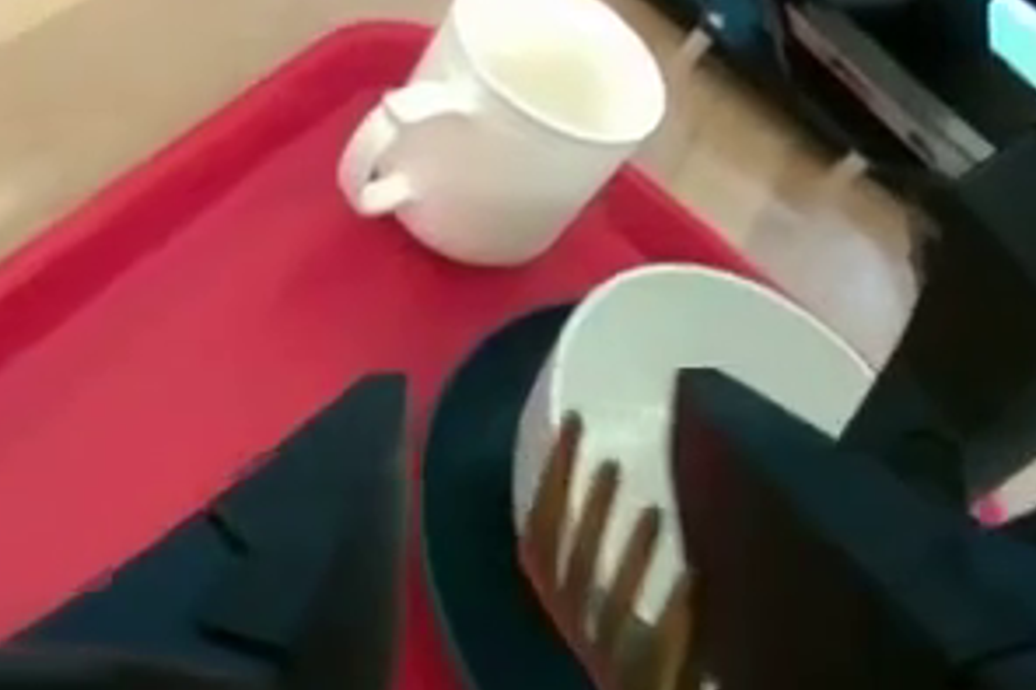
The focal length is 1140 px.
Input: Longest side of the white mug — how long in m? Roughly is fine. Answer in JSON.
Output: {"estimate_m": 0.12}
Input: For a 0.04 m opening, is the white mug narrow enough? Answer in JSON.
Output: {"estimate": false}
